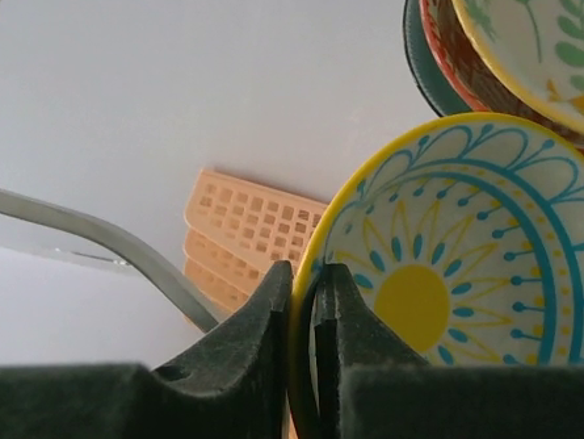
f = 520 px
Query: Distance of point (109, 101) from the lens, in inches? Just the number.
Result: 24.2
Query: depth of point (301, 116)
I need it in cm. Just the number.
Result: 58.0
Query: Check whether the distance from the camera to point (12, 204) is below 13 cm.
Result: No.
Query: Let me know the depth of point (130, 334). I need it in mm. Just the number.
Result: 910
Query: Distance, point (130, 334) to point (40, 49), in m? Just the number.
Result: 0.512
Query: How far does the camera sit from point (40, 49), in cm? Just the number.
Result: 56.3
